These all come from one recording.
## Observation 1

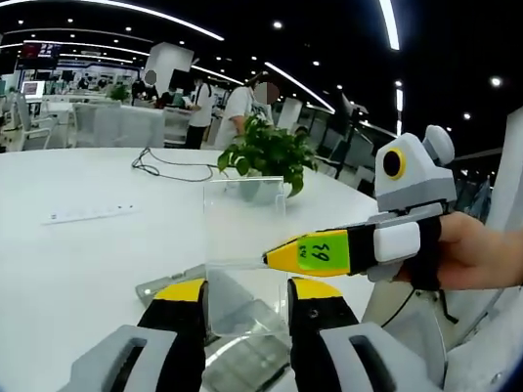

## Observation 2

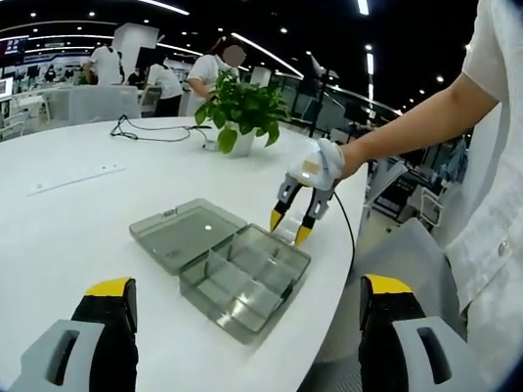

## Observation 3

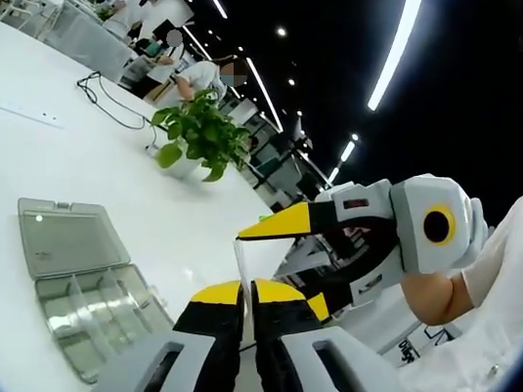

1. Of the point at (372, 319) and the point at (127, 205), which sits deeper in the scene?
point at (372, 319)
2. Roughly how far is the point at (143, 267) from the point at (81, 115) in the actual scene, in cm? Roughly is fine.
47
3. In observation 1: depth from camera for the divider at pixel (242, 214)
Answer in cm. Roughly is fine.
14
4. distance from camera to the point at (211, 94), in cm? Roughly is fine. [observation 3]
67
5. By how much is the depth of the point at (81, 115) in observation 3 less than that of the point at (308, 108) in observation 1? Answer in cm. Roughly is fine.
474
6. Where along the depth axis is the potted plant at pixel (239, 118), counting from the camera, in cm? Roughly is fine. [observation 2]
67
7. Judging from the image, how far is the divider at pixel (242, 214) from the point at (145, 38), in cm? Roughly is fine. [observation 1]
602
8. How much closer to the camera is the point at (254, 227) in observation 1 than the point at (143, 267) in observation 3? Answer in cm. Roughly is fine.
16
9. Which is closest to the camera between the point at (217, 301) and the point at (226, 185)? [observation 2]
point at (217, 301)
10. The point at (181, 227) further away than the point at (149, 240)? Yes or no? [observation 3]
Yes.
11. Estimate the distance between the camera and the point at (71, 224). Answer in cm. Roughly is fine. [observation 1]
31
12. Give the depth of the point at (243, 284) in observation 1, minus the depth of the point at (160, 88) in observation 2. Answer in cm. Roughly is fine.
-203
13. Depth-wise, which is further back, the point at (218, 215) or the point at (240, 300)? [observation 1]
point at (218, 215)
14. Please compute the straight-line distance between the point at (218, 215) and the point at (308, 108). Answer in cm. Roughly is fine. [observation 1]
566
